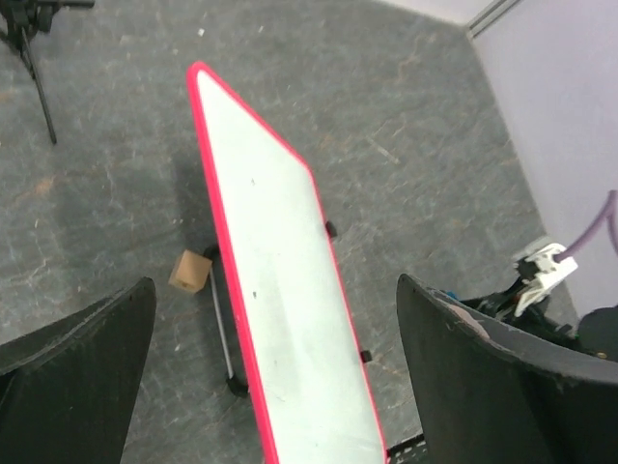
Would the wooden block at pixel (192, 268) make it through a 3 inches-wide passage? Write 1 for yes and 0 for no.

1

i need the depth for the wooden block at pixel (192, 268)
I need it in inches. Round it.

16

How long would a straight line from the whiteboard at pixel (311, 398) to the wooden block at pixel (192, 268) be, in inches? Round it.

7

